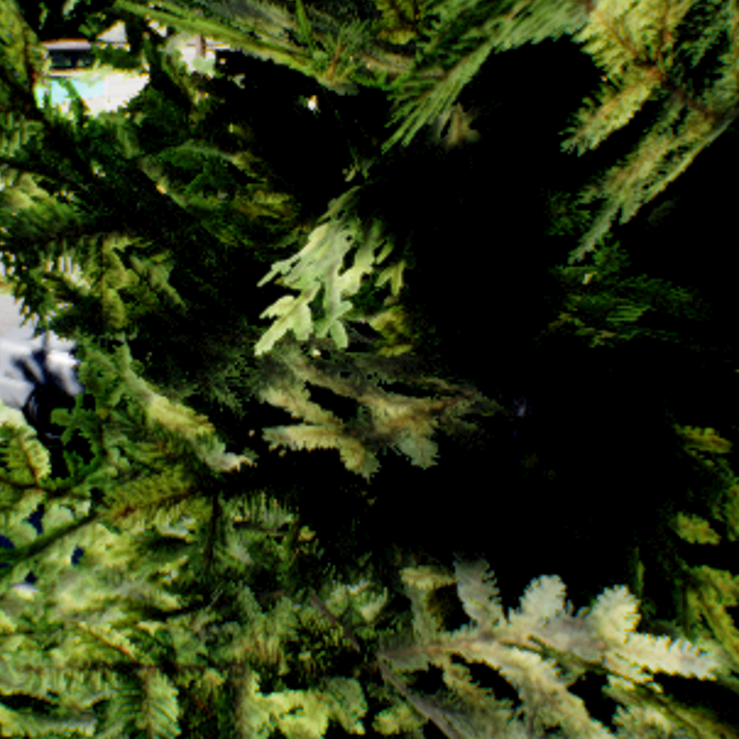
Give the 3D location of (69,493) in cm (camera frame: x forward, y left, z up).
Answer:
(243, 95, -38)

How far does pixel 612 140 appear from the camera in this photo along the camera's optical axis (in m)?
1.79

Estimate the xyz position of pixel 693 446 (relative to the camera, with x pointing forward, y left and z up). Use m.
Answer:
(1.54, -0.58, -0.13)

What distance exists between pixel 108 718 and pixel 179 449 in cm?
88

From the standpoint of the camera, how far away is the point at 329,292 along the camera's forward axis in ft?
3.96

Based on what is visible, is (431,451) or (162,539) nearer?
(431,451)

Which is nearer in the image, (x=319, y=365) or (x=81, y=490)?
(x=319, y=365)

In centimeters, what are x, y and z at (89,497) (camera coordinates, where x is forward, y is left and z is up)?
(247, 90, -40)

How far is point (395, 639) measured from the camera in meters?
1.99

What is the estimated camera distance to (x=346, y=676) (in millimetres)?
1942

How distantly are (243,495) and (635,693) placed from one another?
0.82 meters

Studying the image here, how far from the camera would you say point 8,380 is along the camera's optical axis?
884 centimetres

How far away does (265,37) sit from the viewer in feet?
4.32

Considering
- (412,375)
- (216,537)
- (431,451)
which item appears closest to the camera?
(216,537)

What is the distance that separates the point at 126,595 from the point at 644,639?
1964 millimetres

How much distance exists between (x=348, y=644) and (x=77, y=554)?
6.14 metres

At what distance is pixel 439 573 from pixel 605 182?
3.85ft

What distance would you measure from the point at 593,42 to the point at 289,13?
86cm

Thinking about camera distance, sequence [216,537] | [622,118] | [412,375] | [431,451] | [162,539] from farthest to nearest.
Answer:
[162,539] > [412,375] > [431,451] > [216,537] > [622,118]

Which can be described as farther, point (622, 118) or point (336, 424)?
point (336, 424)

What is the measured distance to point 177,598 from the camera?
10.2 feet

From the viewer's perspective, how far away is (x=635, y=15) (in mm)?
886

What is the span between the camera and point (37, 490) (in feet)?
7.76
